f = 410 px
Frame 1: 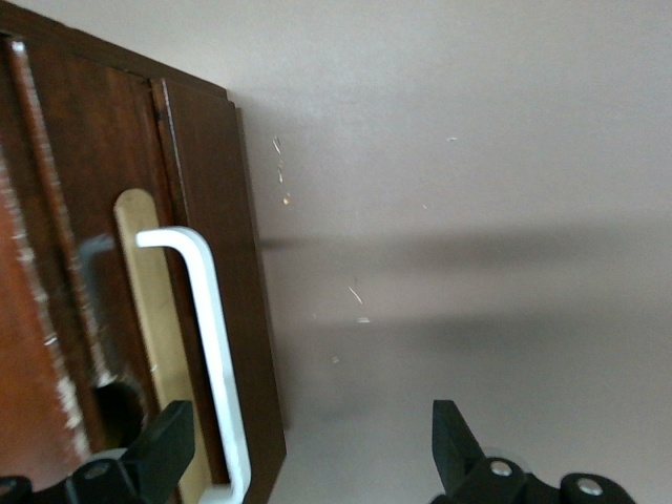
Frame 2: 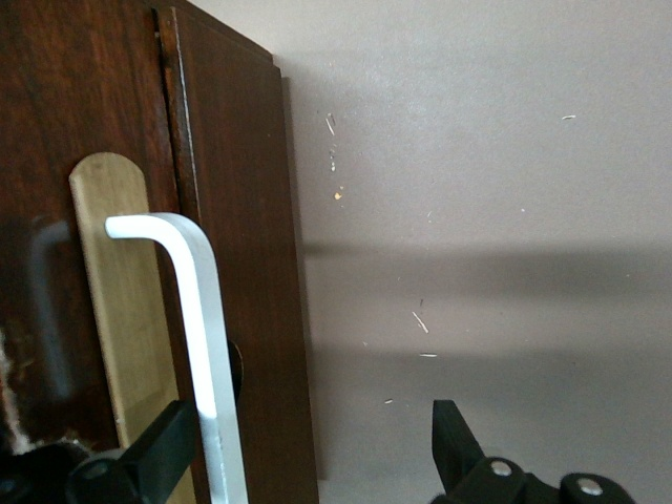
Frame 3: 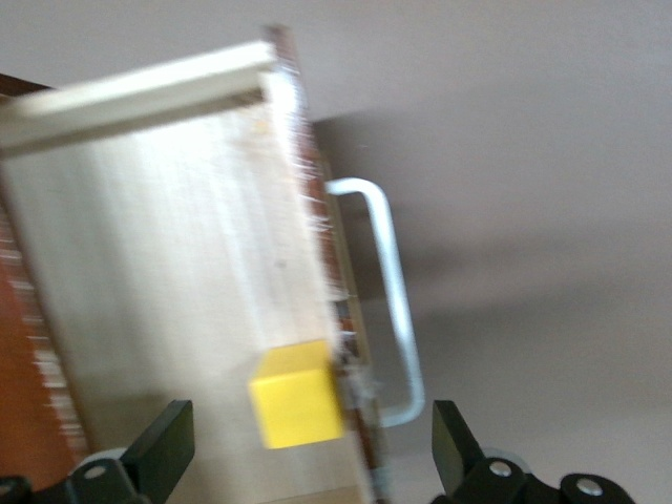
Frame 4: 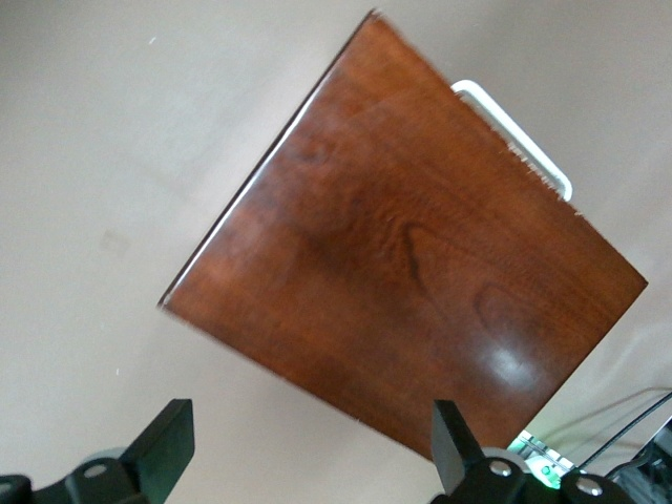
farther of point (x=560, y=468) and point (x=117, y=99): point (x=560, y=468)
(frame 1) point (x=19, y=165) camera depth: 14.4 cm
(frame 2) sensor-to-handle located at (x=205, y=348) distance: 13.5 cm
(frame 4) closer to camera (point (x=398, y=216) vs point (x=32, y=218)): point (x=398, y=216)
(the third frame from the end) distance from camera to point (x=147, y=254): 15.2 cm
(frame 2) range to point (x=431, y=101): 24.2 cm
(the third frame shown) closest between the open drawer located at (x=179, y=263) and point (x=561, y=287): the open drawer located at (x=179, y=263)
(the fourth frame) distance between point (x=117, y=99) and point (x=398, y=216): 33.9 cm
